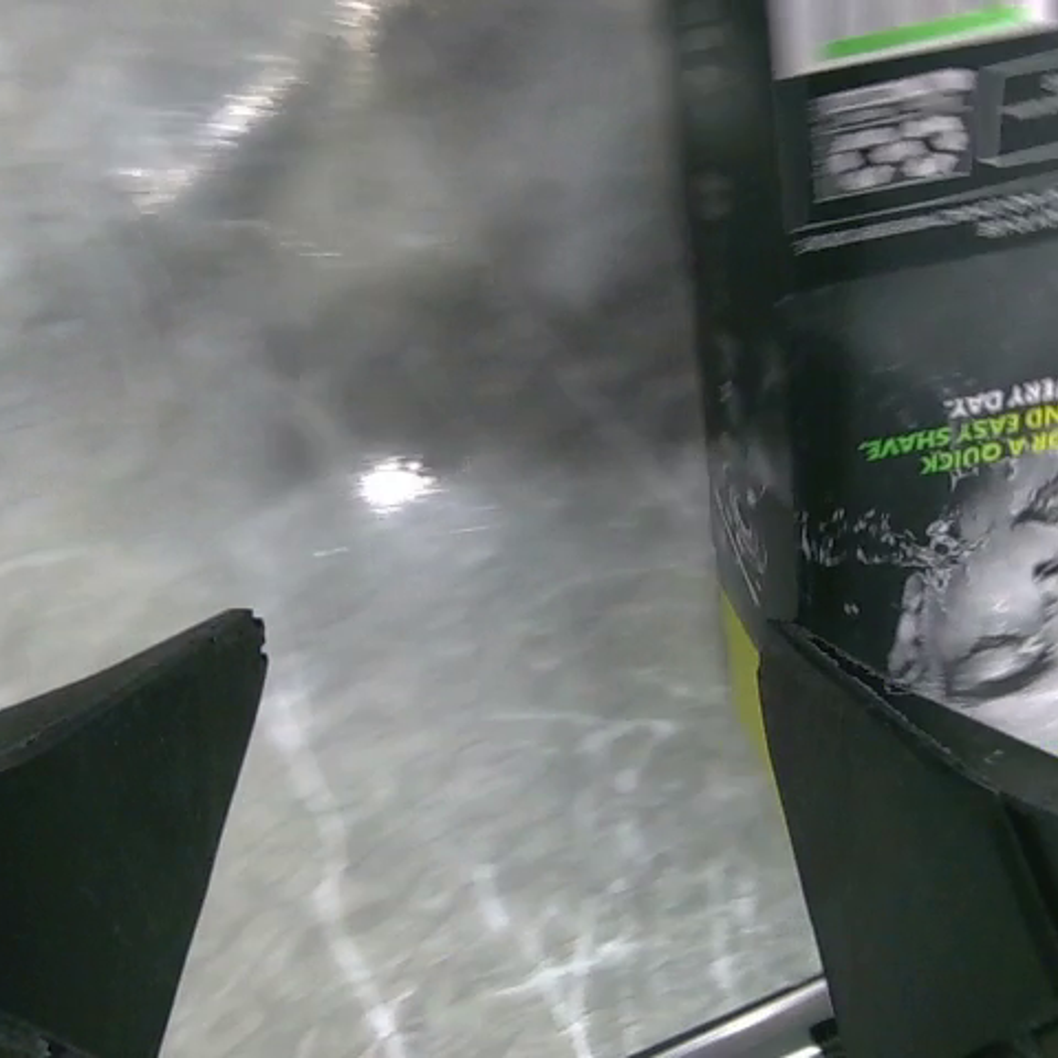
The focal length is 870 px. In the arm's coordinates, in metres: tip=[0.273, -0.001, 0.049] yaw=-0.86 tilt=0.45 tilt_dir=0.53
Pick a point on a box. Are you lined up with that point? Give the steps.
Box: pixel (970, 214)
Going straight down, the gripper lands at: (501, 528)
Offset right in the image: about 0.064 m
Offset up in the image: about 0.069 m
Image right, in the arm's axes = (cos(yaw), sin(yaw)) = (cos(-0.86), sin(-0.86)) = (0.652, -0.758)
Image up, in the arm's axes = (-sin(yaw), cos(yaw)) = (0.758, 0.652)
Move = offset right * image right + offset up * image up = 0.064 * (0.652, -0.758) + 0.069 * (0.758, 0.652) = (0.094, -0.004) m
New position = tip + move = (0.273, -0.001) + (0.094, -0.004) = (0.367, -0.005) m
Distance to move = sqrt(0.094^2 + (-0.004)^2) = 0.094 m
Lined up (within 0.02 m)? 0.094 >= 0.02, so no
